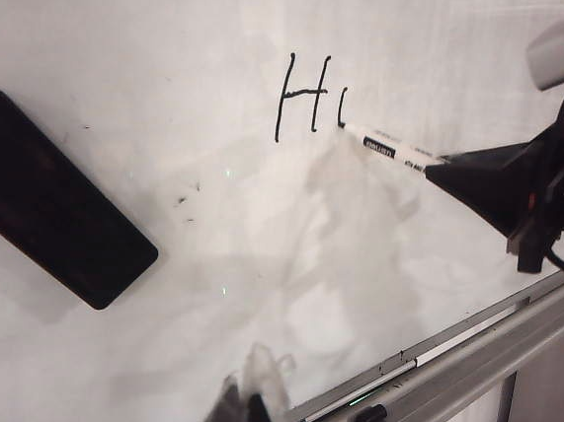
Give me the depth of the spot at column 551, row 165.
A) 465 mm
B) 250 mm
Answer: B) 250 mm
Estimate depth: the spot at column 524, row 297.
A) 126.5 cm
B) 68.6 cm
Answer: B) 68.6 cm
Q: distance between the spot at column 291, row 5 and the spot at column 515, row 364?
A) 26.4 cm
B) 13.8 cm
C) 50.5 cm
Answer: C) 50.5 cm
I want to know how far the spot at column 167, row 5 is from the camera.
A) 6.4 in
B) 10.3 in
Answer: B) 10.3 in
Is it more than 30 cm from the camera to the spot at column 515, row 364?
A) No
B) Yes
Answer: B) Yes
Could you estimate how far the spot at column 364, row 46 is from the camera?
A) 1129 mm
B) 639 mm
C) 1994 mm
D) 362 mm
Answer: D) 362 mm
